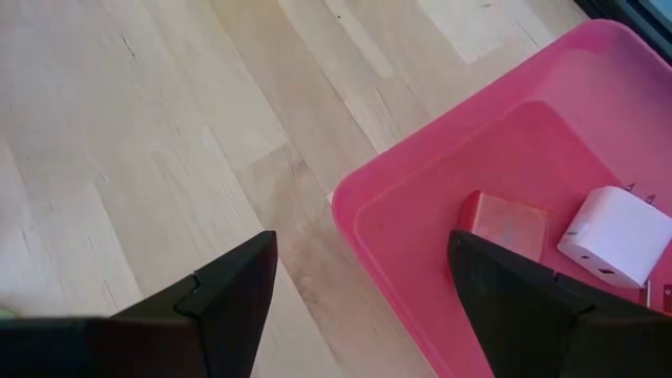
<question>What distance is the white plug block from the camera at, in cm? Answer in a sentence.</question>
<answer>I'd say 19.0 cm.</answer>
